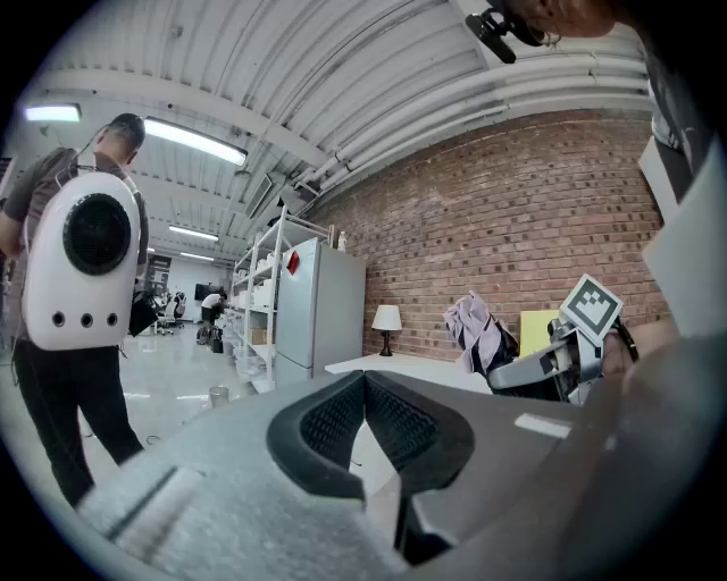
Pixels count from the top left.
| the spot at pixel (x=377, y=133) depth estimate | 1.13 meters. |
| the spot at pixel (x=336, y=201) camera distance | 2.03 meters. |
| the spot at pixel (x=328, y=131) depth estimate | 1.42 meters. |
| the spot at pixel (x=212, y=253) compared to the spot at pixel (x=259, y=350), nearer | The spot at pixel (x=259, y=350). |
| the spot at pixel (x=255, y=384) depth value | 1.54 meters. |
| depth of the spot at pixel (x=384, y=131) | 1.13 meters. |
